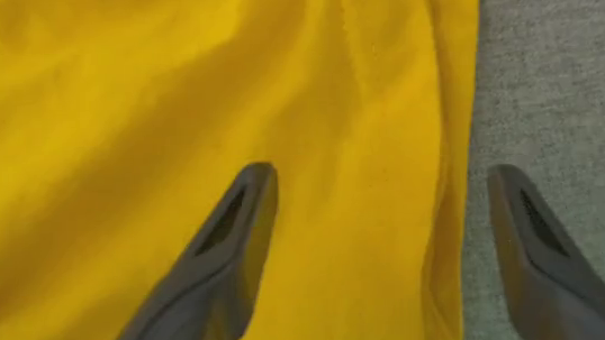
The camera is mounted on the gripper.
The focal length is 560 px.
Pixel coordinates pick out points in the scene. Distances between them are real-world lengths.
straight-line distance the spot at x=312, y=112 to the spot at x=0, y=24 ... 3.1 inches
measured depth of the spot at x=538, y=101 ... 4.4 inches
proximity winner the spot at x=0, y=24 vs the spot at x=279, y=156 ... the spot at x=279, y=156
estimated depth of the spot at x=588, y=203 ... 4.3 inches
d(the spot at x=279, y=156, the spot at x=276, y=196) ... 0.5 inches
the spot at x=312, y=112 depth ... 4.5 inches
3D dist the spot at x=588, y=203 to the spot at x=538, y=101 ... 0.9 inches
